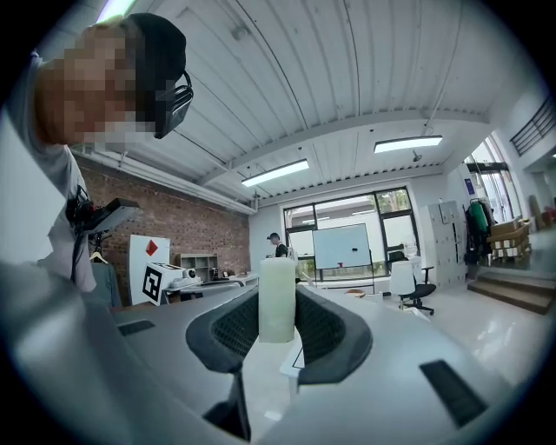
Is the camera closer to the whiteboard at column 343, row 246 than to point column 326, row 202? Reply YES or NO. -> YES.
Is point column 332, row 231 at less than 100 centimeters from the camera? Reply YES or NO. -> NO.
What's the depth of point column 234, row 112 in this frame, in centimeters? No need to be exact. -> The camera is 126 centimeters from point column 234, row 112.
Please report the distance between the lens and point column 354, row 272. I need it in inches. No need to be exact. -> I'd say 122 inches.
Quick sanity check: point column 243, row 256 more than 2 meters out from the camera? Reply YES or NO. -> YES.
